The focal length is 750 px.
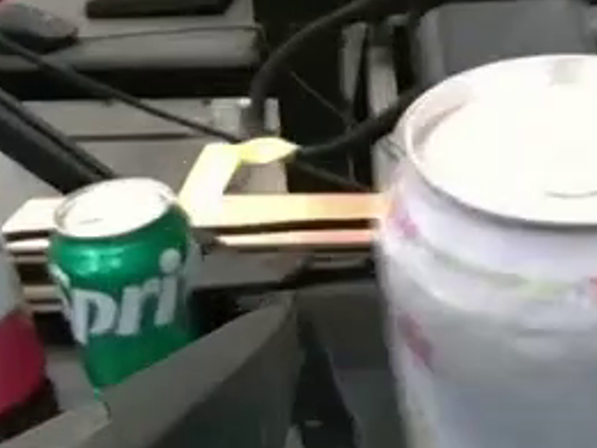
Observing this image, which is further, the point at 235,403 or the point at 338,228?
the point at 338,228

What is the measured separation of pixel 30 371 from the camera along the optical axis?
0.438 meters

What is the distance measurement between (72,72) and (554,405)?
0.656 metres

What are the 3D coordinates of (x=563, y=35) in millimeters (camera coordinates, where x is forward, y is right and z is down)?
(180, 67, -48)

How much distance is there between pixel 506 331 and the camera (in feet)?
0.345

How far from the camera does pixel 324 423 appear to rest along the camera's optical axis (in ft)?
0.659

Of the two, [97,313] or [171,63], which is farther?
[171,63]

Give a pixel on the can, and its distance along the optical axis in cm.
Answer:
[563, 256], 10.0 cm

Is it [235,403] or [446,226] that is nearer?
[235,403]

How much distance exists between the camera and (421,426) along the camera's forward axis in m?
0.134

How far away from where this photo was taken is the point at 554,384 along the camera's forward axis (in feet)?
0.343

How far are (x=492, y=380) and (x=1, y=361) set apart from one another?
1.184ft

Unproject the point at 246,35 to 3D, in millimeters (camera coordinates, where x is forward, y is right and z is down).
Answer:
(759, -47, -186)

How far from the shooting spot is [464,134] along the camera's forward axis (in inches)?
4.81

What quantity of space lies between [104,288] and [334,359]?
0.626ft

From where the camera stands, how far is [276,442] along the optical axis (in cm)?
10.0

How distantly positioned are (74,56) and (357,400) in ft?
2.095

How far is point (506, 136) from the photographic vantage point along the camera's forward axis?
4.69 inches
